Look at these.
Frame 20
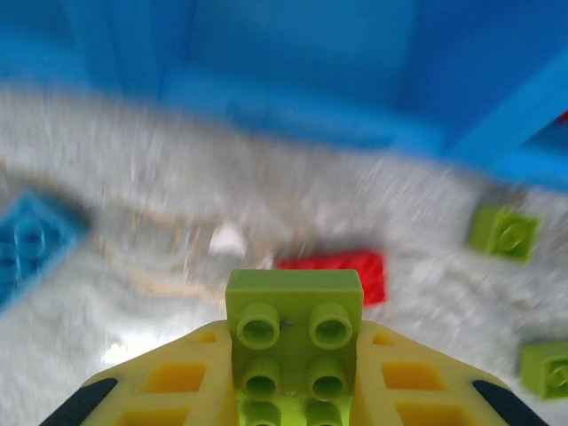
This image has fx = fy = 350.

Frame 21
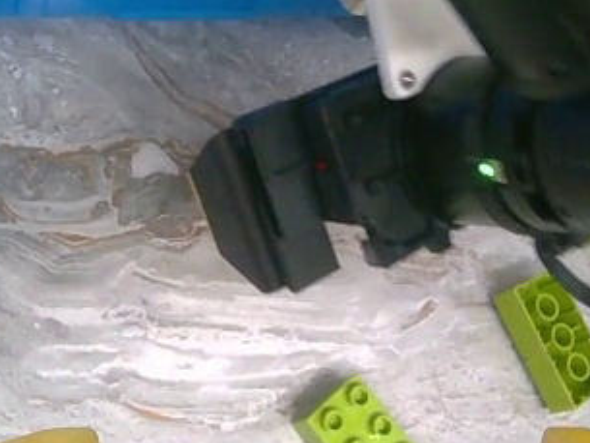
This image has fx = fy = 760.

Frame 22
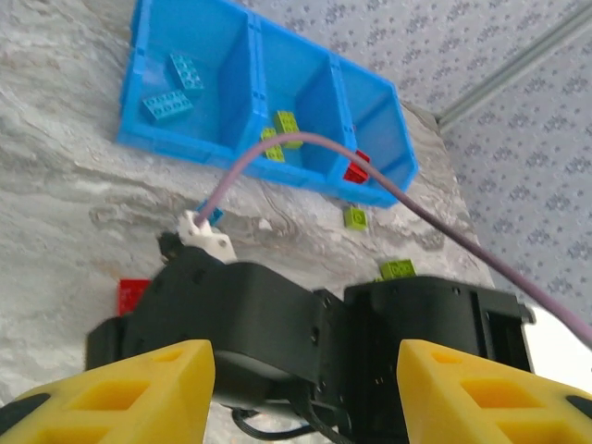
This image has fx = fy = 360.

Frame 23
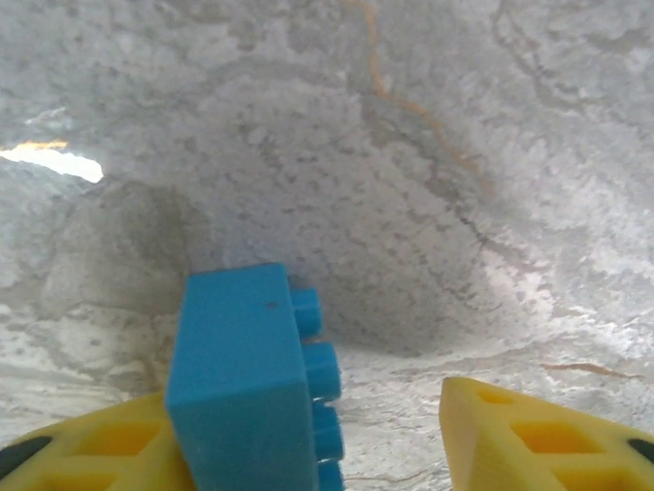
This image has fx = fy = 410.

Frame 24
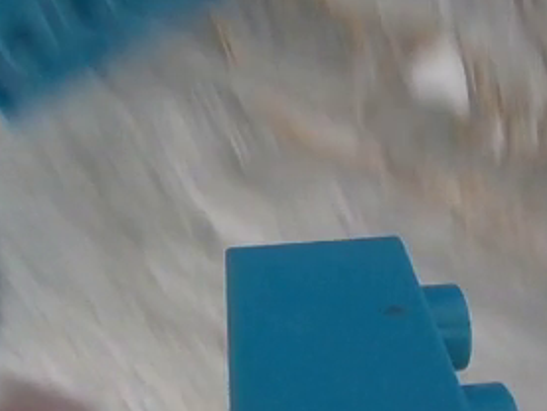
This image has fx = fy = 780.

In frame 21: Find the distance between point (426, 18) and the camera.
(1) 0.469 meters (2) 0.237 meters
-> (2) 0.237 meters
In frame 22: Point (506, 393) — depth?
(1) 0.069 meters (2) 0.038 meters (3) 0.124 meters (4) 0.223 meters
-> (1) 0.069 meters
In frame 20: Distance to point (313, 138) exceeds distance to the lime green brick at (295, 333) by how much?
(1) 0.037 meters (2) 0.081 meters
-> (2) 0.081 meters
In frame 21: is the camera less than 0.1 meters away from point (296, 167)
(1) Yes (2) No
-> (2) No
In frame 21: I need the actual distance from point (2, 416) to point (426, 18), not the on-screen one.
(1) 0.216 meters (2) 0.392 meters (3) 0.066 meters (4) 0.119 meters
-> (1) 0.216 meters
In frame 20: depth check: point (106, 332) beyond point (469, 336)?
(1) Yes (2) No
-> (2) No
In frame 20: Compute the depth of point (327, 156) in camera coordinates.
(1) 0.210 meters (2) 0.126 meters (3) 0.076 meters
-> (1) 0.210 meters
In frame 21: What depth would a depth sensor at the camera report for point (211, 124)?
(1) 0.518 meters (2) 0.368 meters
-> (2) 0.368 meters
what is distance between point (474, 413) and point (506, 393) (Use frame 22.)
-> 0.016 meters
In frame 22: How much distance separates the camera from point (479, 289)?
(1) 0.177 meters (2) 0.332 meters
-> (1) 0.177 meters
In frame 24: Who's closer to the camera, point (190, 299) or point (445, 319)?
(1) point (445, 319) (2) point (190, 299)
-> (1) point (445, 319)
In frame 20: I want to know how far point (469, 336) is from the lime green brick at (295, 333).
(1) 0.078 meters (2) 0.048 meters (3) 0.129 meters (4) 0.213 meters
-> (4) 0.213 meters
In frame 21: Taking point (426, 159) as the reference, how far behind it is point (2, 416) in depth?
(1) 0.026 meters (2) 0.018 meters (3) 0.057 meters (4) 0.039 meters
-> (3) 0.057 meters
